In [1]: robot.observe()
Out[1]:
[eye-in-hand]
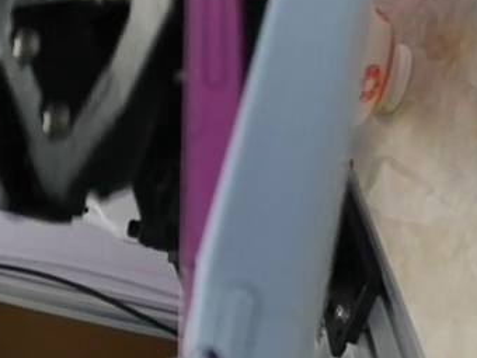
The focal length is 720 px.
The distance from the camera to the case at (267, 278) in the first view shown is 2.8 inches.
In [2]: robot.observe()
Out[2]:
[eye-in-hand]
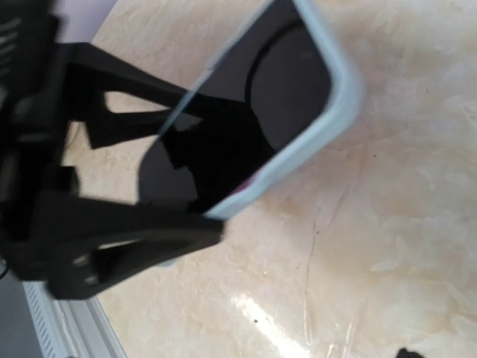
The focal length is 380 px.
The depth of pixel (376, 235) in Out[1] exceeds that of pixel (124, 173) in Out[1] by 12.3 inches.
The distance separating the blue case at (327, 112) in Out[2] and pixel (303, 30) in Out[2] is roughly 1.6 inches.
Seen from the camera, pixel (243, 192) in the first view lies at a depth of 3.0 inches.
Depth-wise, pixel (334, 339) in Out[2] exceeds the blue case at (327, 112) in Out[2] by 3.6 inches.
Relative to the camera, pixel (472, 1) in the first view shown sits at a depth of 15.9 inches.
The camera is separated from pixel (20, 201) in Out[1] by 7.6 inches.
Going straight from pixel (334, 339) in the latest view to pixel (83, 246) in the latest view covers 6.3 inches.
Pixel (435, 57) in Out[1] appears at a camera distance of 17.6 inches.
